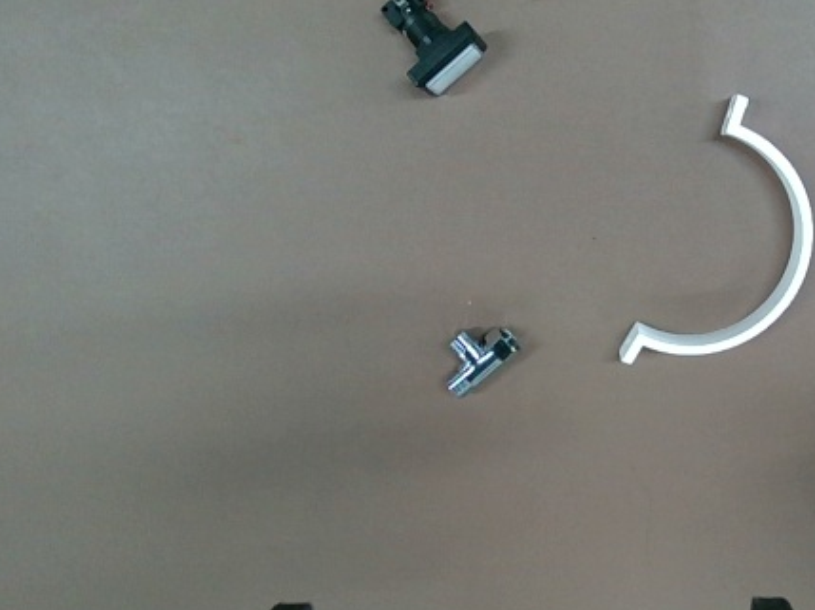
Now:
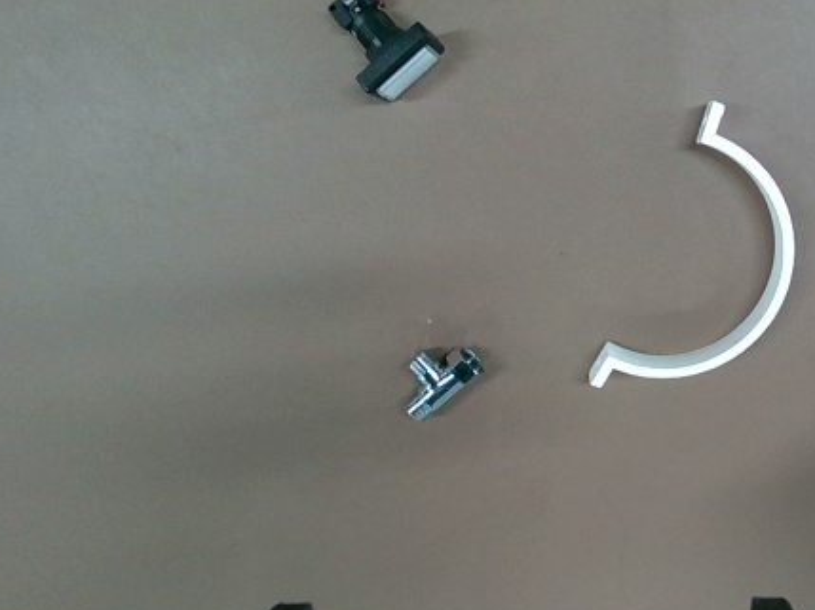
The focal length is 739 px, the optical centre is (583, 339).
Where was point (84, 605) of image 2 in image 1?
[136, 576]
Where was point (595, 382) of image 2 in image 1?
[625, 359]
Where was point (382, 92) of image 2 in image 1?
[431, 86]
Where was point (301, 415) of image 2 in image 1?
[346, 392]
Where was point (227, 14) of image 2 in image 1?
[286, 15]
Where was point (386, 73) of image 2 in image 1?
[435, 68]
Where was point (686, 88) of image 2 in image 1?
[711, 82]
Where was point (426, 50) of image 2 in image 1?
[472, 47]
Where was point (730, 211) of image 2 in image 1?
[752, 198]
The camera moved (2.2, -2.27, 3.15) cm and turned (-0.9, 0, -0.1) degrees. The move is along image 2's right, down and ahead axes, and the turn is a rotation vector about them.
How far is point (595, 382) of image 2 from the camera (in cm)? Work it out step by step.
Match in image 1: (625, 359)
Lens distortion: small
Corrected for the turn = (625, 359) rotated by (0.9, 0, 0.1) degrees = (625, 347)
Parallax in y = 347 − 382 = -35 px
Pixels from centre = 347 − 339 = 8 px
Depth = (focal length × move down − pixels from centre × move ahead) / parallax = (739 × (-2.27) − 8 × 3.15) / (-35) = (-1677.53 − 25.2) / (-35) = -1702.73 / (-35) = 48.6 cm
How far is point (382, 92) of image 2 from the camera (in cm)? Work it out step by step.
Match in image 1: (431, 86)
Lens distortion: small
Corrected for the turn = (431, 86) rotated by (0.9, 0, 0.1) degrees = (431, 73)
Parallax in x = 431 − 382 = 49 px
Pixels from centre = 431 − 583 = -152 px
Depth = (focal length × move right − pixels from centre × move ahead) / parallax = (739 × 2.2 − (-152) × 3.15) / 49 = (1625.8 − (-478.8)) / 49 = 2104.6 / 49 = 43.0 cm
